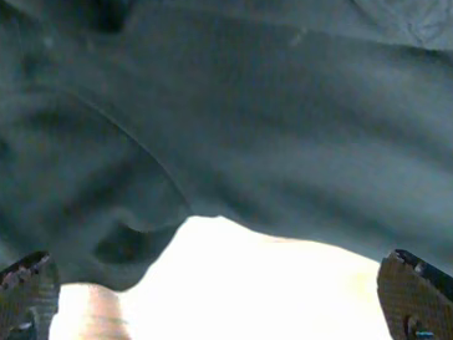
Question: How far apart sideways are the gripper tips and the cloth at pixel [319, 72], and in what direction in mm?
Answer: 52 mm right

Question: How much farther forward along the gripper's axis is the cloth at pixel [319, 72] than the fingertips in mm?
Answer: about 131 mm

